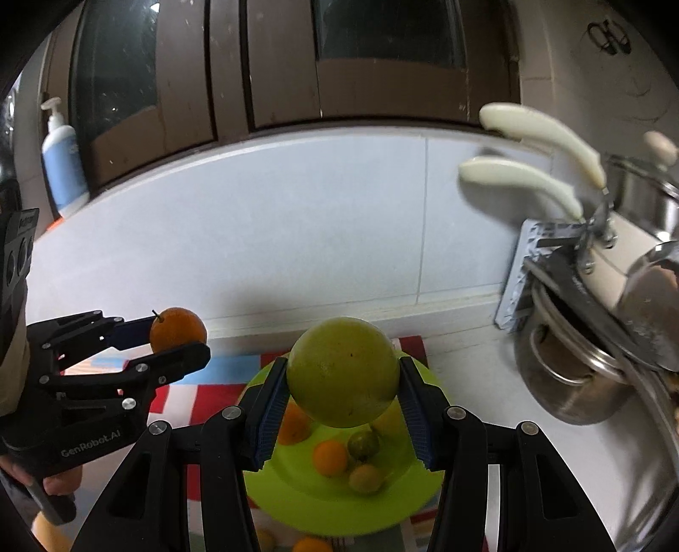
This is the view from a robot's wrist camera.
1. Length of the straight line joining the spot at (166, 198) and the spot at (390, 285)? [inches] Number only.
10.6
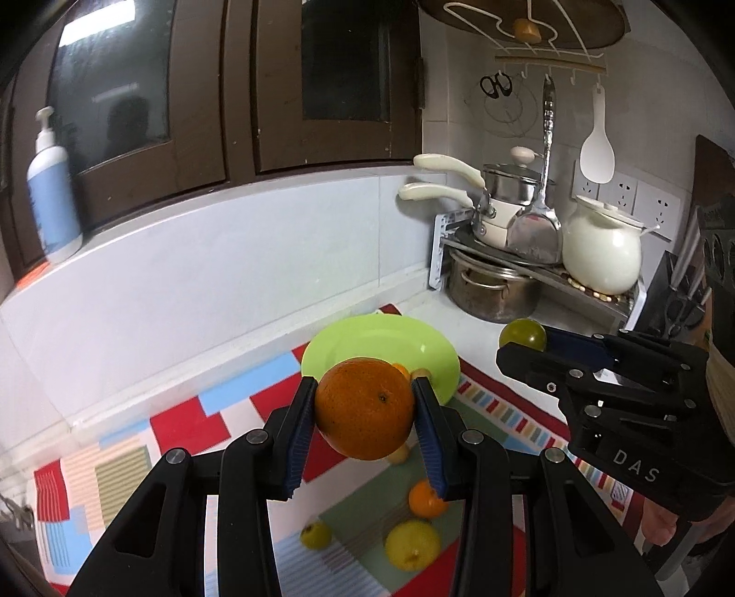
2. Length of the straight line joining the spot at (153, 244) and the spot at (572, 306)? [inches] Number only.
30.5
